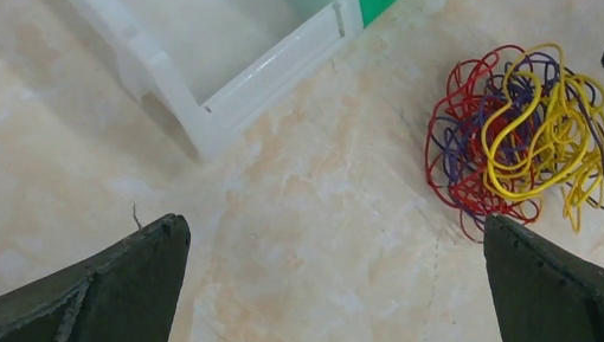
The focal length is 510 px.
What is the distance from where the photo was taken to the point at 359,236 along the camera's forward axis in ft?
0.994

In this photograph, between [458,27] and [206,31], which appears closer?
[206,31]

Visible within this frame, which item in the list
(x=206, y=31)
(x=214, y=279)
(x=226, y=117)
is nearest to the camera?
(x=226, y=117)

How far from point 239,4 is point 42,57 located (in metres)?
0.112

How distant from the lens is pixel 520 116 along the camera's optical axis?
27.0 centimetres

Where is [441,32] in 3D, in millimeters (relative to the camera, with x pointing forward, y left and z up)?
(344, -96, 95)

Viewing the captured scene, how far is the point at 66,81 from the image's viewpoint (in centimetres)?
27.8

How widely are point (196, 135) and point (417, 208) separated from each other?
5.76 inches

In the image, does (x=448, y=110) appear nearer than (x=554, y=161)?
No

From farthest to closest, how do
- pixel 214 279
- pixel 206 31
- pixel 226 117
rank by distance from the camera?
pixel 206 31
pixel 214 279
pixel 226 117

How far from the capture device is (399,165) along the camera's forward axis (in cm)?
31.8

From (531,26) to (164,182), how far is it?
281mm

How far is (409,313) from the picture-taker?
302mm

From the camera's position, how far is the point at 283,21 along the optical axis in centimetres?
31.3

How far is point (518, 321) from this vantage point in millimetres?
118

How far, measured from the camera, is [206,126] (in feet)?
0.816

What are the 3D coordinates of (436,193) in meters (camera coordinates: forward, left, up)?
(0.320, -0.086, -0.014)

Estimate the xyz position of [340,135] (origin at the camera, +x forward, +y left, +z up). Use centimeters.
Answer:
(31.2, -2.4, 2.2)

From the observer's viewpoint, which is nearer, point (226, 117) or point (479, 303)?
point (226, 117)

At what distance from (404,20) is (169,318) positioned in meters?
0.265

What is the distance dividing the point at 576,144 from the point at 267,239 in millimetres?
189

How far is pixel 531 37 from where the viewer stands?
363 mm

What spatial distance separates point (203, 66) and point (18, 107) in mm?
96
